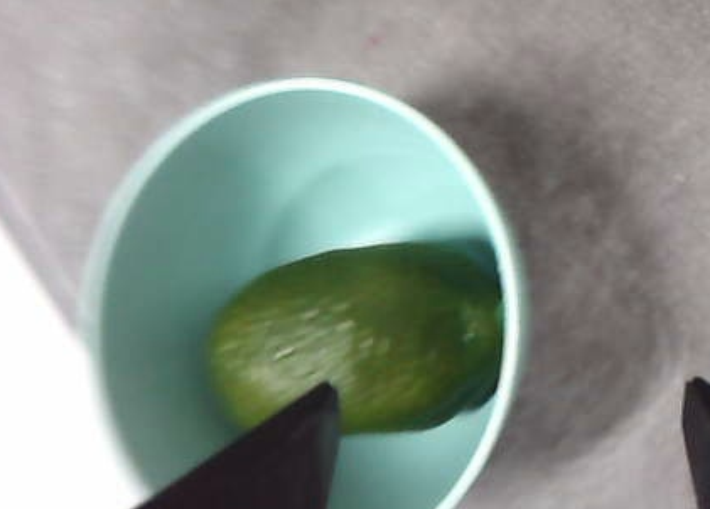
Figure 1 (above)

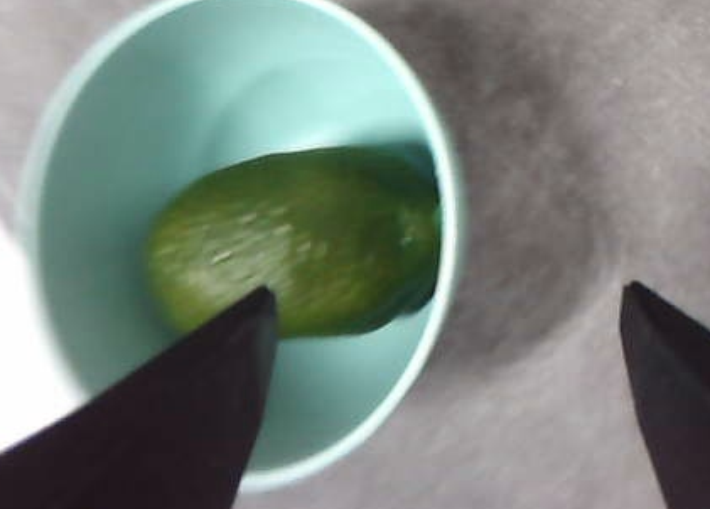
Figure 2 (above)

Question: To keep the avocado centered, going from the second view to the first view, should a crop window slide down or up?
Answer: down

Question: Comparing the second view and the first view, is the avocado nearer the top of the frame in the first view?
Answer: no

